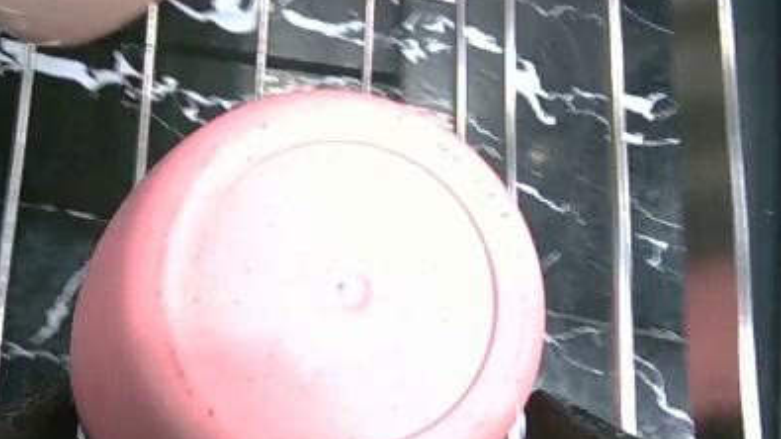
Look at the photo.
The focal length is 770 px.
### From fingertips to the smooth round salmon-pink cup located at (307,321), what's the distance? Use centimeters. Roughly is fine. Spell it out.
Six centimetres

